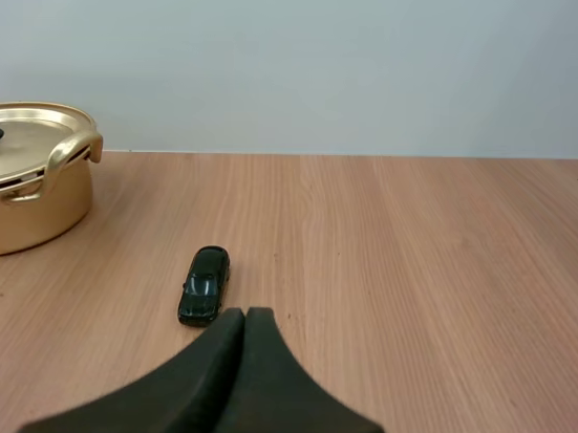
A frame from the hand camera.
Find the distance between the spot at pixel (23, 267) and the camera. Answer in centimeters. The camera is 31.6 cm from the spot at pixel (23, 267).
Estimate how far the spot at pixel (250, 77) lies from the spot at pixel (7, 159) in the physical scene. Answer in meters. Somewhere around 0.238 m.
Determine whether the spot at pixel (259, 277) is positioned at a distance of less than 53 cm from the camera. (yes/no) Yes.
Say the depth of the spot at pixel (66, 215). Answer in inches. Its depth is about 13.4 in.
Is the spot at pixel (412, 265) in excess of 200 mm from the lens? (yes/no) Yes.
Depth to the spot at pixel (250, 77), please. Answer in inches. 17.0 in or so.
